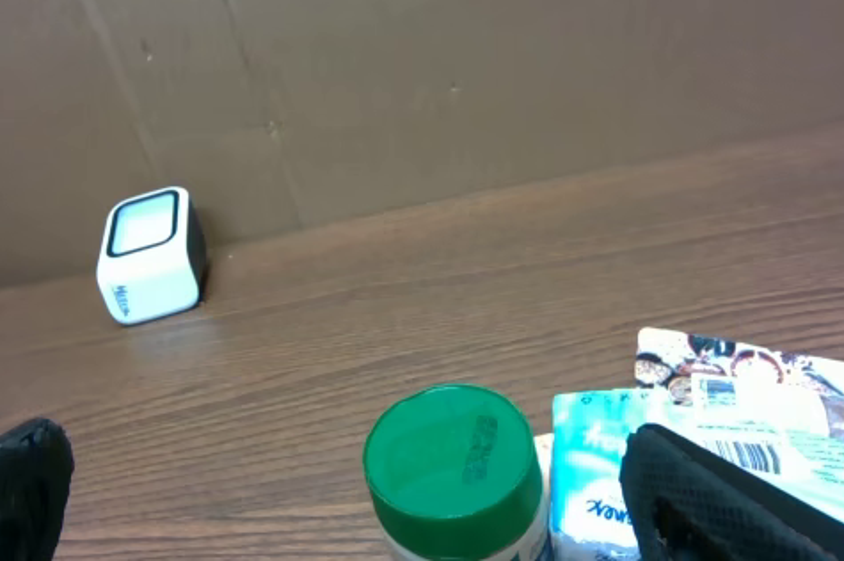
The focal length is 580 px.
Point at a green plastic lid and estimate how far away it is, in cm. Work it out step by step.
Position in the image: (452, 471)
Opposite edges: (365, 472), (539, 472)
Apparent span = 539 - 365 = 174 px
True span ≈ 6.3 cm
Depth = focal length * true span / apparent span = 580 * 6.3 / 174 = 21.0 cm
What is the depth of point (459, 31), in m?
0.547
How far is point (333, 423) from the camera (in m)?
0.367
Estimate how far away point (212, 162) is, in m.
0.640
